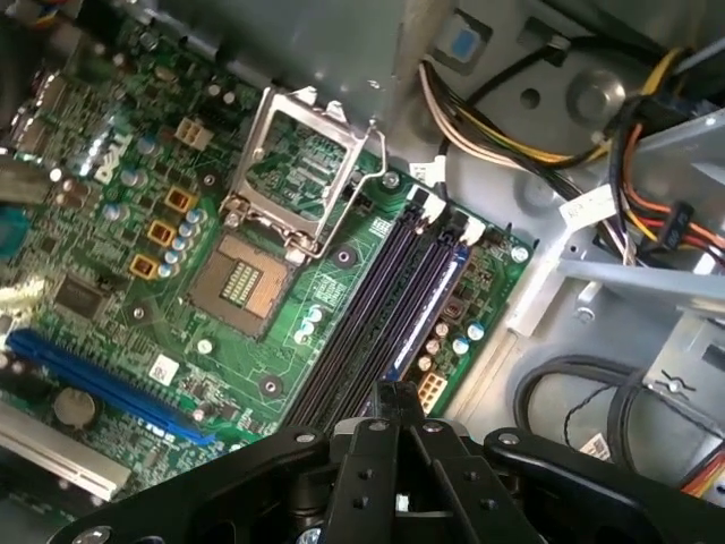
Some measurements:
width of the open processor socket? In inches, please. A gripper closing on the open processor socket needs an opening of about 1.6 inches.
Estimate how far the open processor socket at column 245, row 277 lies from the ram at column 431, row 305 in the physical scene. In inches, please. The straight-line distance between the ram and the open processor socket is 3.6 inches.
